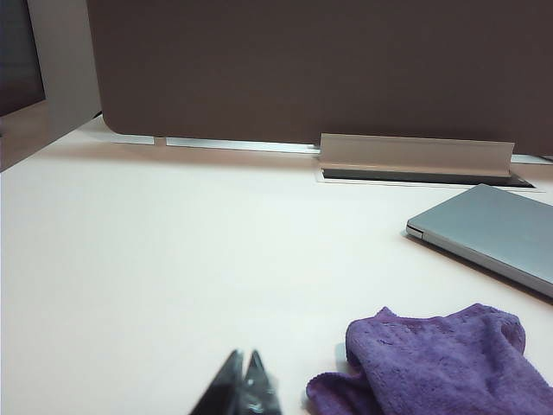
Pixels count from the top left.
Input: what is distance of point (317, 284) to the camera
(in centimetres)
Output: approx. 41.2 centimetres
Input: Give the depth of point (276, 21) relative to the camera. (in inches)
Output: approx. 27.2 inches
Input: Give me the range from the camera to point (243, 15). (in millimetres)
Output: approx. 685 millimetres
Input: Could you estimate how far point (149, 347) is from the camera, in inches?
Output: approx. 12.7 inches
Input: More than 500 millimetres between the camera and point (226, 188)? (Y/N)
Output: Y
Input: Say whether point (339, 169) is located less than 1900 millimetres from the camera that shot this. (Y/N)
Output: Y
